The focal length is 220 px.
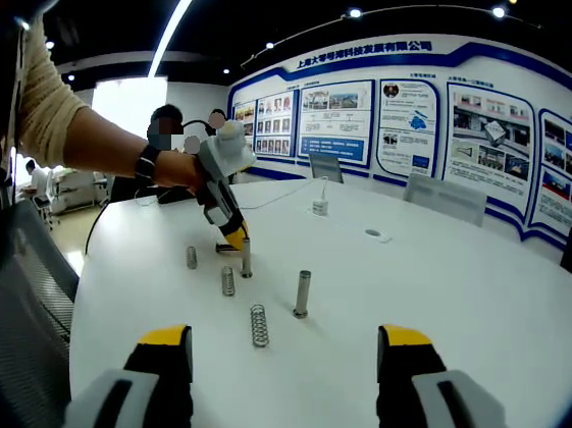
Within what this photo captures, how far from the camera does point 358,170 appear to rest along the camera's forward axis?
2.350m

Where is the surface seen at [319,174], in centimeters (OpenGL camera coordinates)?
(33.2, 39.0, -208.8)

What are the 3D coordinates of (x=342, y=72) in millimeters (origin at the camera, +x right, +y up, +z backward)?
(690, 1769, -2193)

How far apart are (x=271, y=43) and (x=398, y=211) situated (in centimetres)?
310.5

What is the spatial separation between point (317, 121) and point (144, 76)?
144.43 inches

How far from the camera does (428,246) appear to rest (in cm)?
43.4

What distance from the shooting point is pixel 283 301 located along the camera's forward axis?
24.7cm

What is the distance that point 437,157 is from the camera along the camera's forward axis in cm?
159.8

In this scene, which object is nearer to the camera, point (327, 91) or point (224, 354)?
point (224, 354)

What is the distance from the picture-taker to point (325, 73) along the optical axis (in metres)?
2.378

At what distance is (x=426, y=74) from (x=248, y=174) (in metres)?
3.476

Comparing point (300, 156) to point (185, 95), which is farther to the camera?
point (185, 95)

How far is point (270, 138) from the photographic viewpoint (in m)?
3.444

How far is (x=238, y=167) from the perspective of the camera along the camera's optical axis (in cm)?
29.1

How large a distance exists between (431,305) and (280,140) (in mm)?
3309

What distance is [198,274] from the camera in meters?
0.284

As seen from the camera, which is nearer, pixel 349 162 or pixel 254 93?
pixel 349 162
